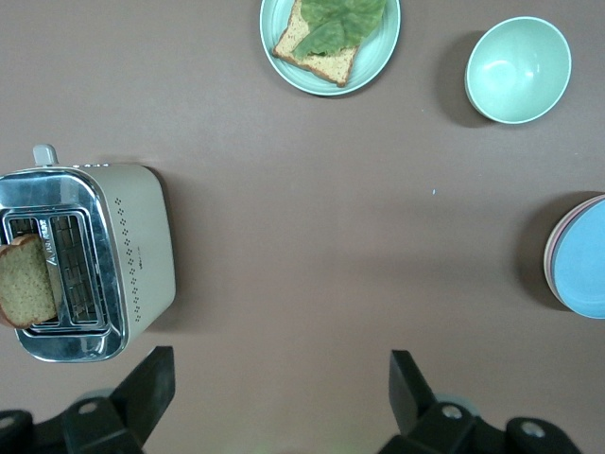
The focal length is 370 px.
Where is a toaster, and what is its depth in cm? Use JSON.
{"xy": [97, 217], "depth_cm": 43.5}
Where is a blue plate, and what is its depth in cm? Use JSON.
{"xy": [374, 52], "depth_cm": 52.9}
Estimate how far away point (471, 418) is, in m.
0.105
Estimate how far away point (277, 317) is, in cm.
62.6
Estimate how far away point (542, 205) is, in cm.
56.6
